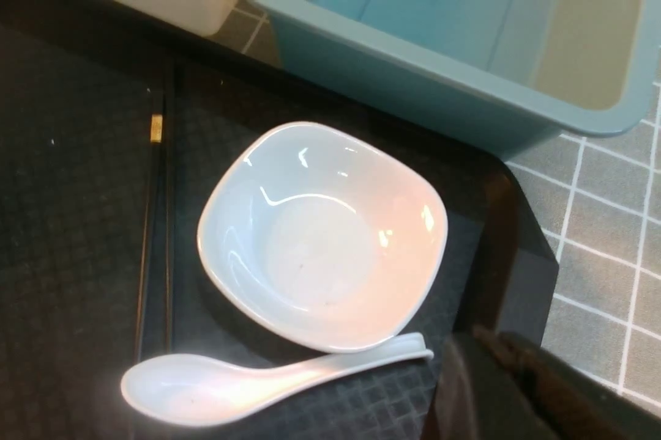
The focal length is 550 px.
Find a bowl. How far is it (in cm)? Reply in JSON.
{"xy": [325, 225], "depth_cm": 33.4}
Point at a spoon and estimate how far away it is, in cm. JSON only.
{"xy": [191, 390], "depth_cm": 27.5}
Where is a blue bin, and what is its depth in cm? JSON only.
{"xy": [414, 62], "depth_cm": 28.6}
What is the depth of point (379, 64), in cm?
31.4
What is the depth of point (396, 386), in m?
0.30
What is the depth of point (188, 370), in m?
0.28
